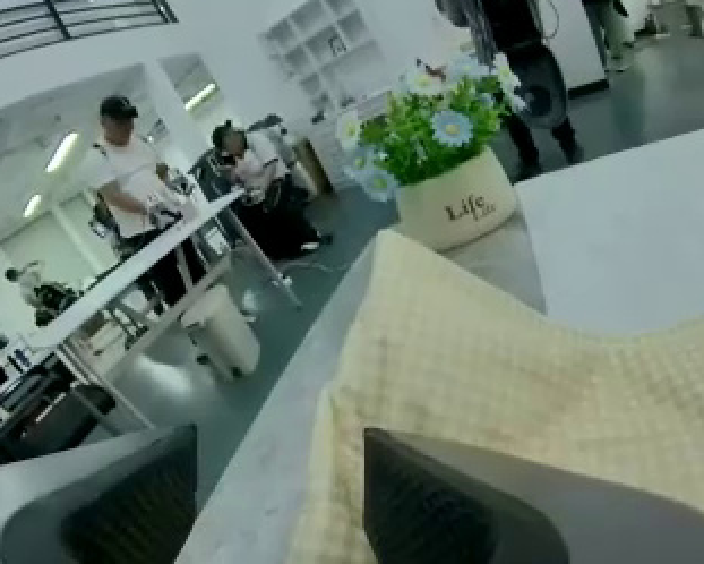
**Find the depth of the spot at column 44, row 57.
A: 1.17m B: 1.93m C: 3.18m**
B

**Guess how far the pants at pixel column 573, row 397 is from the lens.
A: 0.18m B: 0.30m C: 0.06m D: 0.11m**
A

**Which is farther out, the spot at column 245, row 161 or the spot at column 485, row 209?
A: the spot at column 245, row 161 B: the spot at column 485, row 209**
A

**Find the real distance, not the image one, between the pants at pixel column 573, row 397 and the spot at column 485, row 209.
A: 0.35m B: 0.22m**
B

**Calculate the distance from the spot at column 44, row 57 to the spot at column 259, row 168.
A: 0.77m B: 1.36m C: 4.20m D: 2.39m**
D

**Between the spot at column 238, row 474 and the spot at column 390, row 209, which is at greater depth?
A: the spot at column 238, row 474 B: the spot at column 390, row 209**
B

**distance camera the spot at column 259, row 168
A: 2.48m B: 1.21m C: 5.06m**
A

**What's the distance from my viewpoint to the spot at column 53, row 14?
A: 2.04m B: 0.94m**
A

